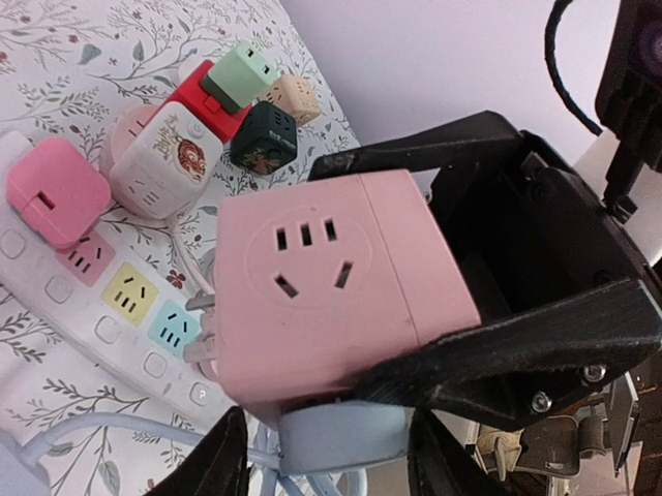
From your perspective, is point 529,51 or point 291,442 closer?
point 291,442

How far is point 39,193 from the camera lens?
16.5 centimetres

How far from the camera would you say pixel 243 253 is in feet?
0.279

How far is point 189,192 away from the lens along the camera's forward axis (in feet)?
0.715

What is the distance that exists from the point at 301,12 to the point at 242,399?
0.757m

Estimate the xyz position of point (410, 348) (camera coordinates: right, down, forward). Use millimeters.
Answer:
(17, 22, 68)

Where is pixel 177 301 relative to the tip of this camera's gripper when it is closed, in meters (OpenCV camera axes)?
(-0.112, -0.009, 0.151)

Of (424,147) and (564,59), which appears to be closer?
(424,147)

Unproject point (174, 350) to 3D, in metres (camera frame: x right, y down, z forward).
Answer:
(-0.110, 0.077, 0.228)

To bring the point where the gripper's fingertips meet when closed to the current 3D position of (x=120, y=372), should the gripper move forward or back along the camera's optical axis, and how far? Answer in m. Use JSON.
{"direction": "forward", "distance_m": 0.101}

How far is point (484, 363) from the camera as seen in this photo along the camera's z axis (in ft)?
0.203

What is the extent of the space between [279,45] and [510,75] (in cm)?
41.4

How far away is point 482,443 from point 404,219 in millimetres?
1858

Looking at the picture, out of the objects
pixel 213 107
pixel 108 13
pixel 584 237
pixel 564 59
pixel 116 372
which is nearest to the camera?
pixel 584 237

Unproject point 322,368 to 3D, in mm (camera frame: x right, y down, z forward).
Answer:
(-1, 25, 67)

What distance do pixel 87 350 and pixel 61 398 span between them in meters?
0.044

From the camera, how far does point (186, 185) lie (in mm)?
214

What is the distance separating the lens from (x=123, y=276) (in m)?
0.213

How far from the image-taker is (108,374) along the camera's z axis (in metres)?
0.207

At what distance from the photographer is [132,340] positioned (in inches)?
8.10

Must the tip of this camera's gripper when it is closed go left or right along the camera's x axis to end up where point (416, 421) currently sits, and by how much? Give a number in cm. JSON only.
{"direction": "right", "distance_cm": 2.3}

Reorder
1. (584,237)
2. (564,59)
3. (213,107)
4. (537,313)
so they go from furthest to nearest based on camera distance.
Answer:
(564,59), (213,107), (584,237), (537,313)

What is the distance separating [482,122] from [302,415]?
112 millimetres

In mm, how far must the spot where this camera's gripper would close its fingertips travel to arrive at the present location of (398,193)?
69

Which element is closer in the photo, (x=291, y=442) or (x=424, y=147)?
(x=291, y=442)

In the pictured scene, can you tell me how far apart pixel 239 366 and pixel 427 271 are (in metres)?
0.047

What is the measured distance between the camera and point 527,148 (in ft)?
0.415
